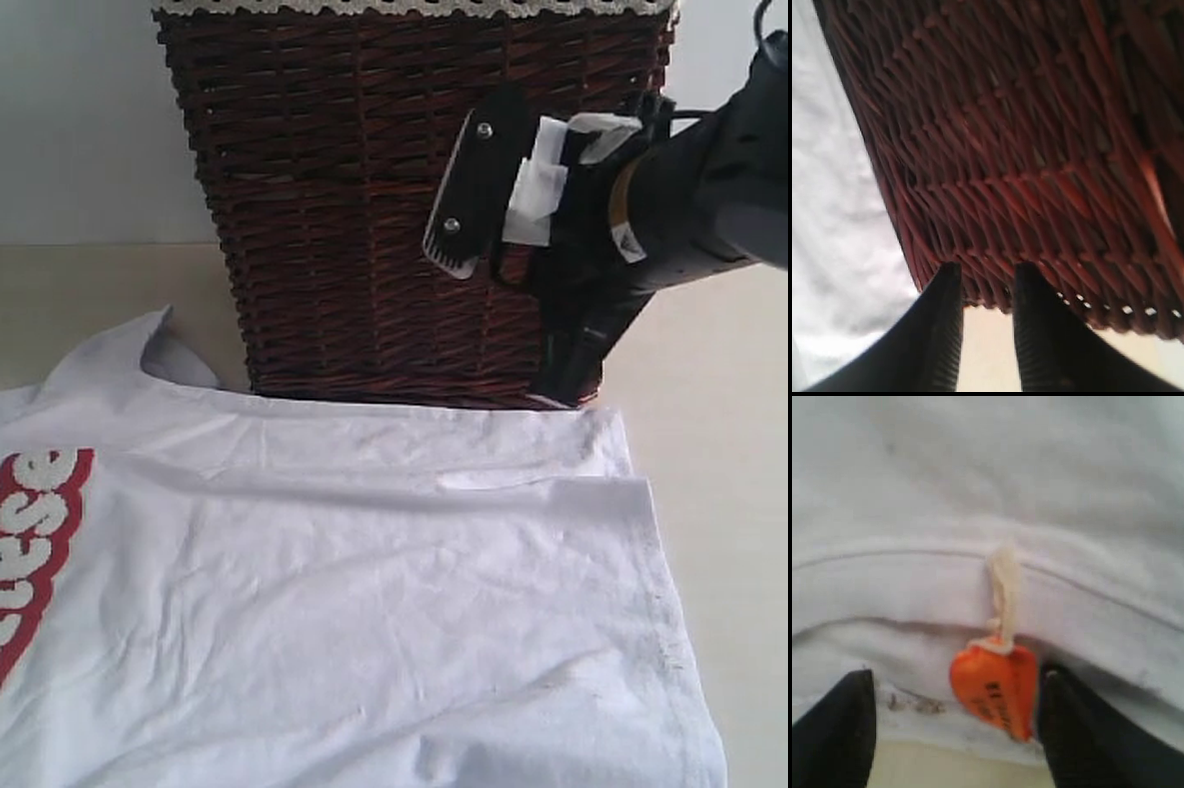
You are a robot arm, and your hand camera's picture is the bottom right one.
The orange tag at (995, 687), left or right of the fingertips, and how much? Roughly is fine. 1 cm right.
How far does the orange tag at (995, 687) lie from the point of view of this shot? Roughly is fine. 11 cm.
